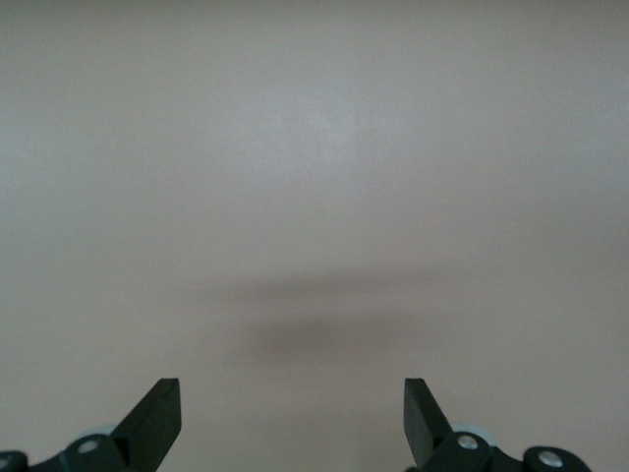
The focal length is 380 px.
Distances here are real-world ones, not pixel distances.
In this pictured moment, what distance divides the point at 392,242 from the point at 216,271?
0.929 ft

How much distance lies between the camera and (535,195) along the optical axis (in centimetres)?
58.2

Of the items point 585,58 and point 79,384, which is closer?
point 585,58

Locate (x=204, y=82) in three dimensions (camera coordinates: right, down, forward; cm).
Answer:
(-16.9, -23.8, 56.9)

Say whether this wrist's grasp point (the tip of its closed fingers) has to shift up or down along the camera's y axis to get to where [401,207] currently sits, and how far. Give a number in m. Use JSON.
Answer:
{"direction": "up", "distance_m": 0.112}

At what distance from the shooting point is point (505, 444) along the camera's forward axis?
0.640 m

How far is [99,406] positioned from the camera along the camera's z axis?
0.647 m

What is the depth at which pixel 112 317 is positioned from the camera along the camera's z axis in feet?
2.048

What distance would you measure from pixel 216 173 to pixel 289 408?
405 mm

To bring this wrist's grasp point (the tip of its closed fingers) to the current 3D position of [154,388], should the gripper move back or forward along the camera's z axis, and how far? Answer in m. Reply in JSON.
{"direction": "back", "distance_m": 0.022}

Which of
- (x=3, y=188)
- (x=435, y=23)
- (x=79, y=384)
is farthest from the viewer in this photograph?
(x=79, y=384)

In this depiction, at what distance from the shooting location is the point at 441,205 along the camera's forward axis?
0.587 m

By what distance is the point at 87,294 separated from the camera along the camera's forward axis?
24.40 inches

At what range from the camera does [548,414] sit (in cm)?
63.1

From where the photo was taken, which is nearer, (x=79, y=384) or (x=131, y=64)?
(x=131, y=64)

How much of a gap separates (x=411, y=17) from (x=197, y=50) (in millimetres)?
319

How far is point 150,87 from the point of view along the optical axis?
22.52 inches

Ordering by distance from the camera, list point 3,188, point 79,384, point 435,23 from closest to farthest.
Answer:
point 435,23 < point 3,188 < point 79,384

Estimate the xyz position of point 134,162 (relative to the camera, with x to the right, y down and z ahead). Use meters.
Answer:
(-0.285, -0.120, 0.588)

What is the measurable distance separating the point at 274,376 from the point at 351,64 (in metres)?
0.506

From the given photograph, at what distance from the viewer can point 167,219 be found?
0.600 meters

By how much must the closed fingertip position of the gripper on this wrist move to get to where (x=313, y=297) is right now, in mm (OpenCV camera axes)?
(3, 29, 448)

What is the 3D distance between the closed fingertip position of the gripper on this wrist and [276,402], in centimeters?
52.3

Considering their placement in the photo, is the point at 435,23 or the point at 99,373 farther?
the point at 99,373

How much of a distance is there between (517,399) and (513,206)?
0.323 metres

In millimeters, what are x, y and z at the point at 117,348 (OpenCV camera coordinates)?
(-334, 181, 632)

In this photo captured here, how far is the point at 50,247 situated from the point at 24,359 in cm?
20.2
